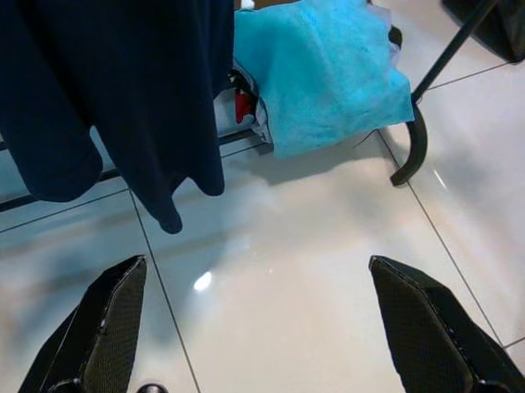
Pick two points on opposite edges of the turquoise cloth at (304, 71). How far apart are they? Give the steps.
True span ≈ 25.4 cm
Opposite edges: (257, 86), (389, 46)
Span in pixels = √((389 − 257)² + (86 − 46)²) = 138 px
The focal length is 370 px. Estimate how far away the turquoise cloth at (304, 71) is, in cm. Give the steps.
Distance from the camera = focal length × true span / span in pixels = 370 × 25.4 / 138 = 68.1 cm
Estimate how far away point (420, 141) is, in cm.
76.4
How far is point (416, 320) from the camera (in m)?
0.086
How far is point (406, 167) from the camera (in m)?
0.811
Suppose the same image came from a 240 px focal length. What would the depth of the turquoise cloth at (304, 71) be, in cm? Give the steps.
Distance from the camera = focal length × true span / span in pixels = 240 × 25.4 / 138 = 44.2 cm
